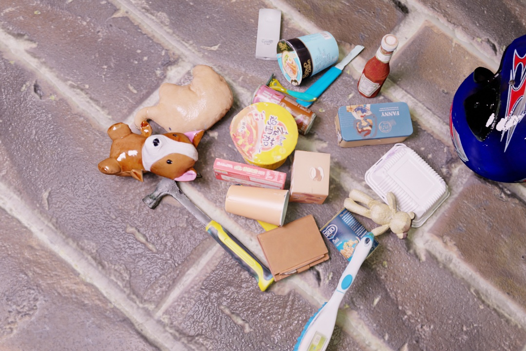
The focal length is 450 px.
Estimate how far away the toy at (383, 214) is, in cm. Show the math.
Edge pixels: (353, 189), (405, 238)
Physical size across the view ≈ 15.7 cm
Apparent size = √((405 − 353)² + (238 − 189)²) = 71 px
Distance from the camera = focal length × physical size / apparent size = 450 × 15.7 / 71 = 99.5 cm
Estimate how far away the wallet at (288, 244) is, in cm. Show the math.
Edge pixels: (266, 259), (322, 236)
Physical size across the view ≈ 12.9 cm
Apparent size = √((322 − 266)² + (259 − 236)²) = 61 px
Distance from the camera = focal length × physical size / apparent size = 450 × 12.9 / 61 = 95.2 cm
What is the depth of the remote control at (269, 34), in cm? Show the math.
Edge pixels: (270, 8), (266, 60)
Physical size across the view ≈ 12.6 cm
Apparent size = √((270 − 266)² + (60 − 8)²) = 52 px
Distance from the camera = focal length × physical size / apparent size = 450 × 12.6 / 52 = 109.0 cm
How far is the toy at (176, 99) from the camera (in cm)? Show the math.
Edge pixels: (135, 127), (225, 79)
Physical size across the view ≈ 22.5 cm
Apparent size = √((225 − 135)² + (127 − 79)²) = 102 px
Distance from the camera = focal length × physical size / apparent size = 450 × 22.5 / 102 = 99.3 cm
